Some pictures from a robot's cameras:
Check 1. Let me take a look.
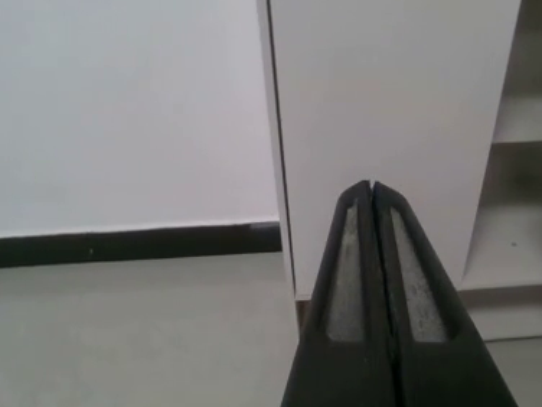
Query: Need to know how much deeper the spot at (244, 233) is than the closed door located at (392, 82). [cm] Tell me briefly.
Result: Looks like 37.1 centimetres.
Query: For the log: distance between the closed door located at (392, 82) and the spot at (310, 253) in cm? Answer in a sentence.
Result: That's roughly 21.1 centimetres.
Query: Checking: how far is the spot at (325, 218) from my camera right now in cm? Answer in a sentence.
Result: The camera is 50.1 centimetres from the spot at (325, 218).
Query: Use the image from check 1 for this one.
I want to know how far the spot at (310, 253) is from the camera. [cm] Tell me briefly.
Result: Somewhere near 53.0 centimetres.
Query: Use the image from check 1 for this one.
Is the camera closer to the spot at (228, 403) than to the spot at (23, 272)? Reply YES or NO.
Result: YES.
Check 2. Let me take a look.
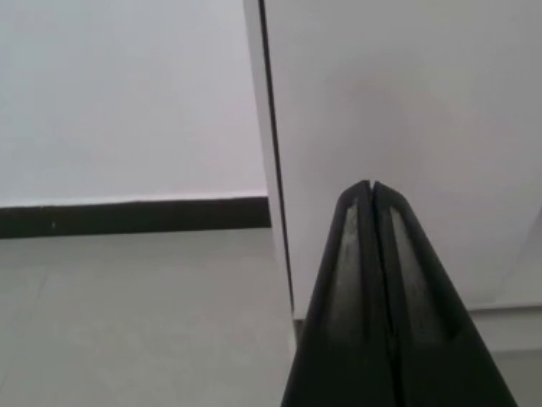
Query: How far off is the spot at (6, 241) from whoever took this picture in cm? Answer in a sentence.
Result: That's 71.1 centimetres.
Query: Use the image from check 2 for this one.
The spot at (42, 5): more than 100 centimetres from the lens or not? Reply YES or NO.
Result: NO.
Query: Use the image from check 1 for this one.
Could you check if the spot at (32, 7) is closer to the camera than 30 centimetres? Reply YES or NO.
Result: NO.
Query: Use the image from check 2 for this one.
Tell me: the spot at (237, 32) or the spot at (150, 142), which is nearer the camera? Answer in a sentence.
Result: The spot at (237, 32) is nearer.
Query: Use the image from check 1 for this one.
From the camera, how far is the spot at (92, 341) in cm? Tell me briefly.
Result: Around 70.9 centimetres.
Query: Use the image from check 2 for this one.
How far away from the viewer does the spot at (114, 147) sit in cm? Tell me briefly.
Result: Roughly 60.3 centimetres.
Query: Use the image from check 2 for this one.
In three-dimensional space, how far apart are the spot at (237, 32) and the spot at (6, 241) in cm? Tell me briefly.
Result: Roughly 46.1 centimetres.
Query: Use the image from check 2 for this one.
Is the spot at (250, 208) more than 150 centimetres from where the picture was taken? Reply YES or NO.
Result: NO.
